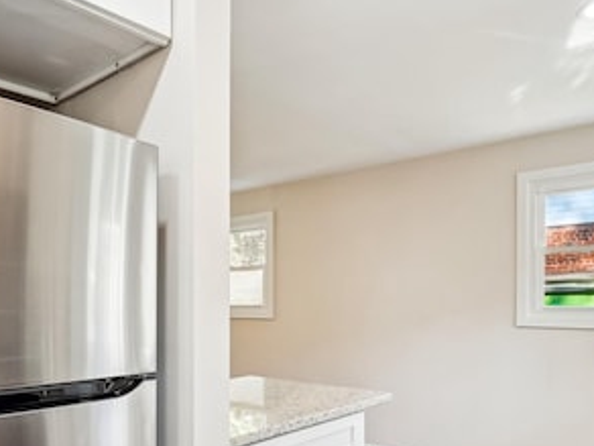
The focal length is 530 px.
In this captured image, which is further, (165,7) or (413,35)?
(413,35)

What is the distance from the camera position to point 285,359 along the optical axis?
5057mm

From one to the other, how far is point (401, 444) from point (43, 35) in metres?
3.88

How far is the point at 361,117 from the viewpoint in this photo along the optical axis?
347 cm

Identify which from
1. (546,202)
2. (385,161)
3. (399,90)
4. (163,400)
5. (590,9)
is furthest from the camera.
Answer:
(385,161)

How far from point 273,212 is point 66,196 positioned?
4.27 meters

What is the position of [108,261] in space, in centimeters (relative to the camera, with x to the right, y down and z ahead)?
(-40, 9, 110)

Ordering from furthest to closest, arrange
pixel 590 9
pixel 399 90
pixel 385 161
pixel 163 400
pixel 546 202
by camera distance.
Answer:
pixel 385 161 > pixel 546 202 > pixel 399 90 > pixel 590 9 > pixel 163 400

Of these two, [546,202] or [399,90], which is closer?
[399,90]

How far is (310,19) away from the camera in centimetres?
233

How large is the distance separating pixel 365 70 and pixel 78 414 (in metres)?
2.27

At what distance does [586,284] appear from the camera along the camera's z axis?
3.59m

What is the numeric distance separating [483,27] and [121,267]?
1950 mm

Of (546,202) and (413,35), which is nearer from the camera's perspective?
(413,35)

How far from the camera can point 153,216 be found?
1.20 m

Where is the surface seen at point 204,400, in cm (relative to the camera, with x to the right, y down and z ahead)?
(-23, 43, 122)

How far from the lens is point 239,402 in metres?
1.93

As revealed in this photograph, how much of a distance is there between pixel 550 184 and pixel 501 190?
1.04 ft

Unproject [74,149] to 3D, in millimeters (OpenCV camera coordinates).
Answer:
(-450, -139, 1071)

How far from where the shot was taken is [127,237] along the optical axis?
1.14m

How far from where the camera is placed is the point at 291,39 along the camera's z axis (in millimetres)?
2498

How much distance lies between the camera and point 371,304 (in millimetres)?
4512

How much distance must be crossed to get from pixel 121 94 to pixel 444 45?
162 cm
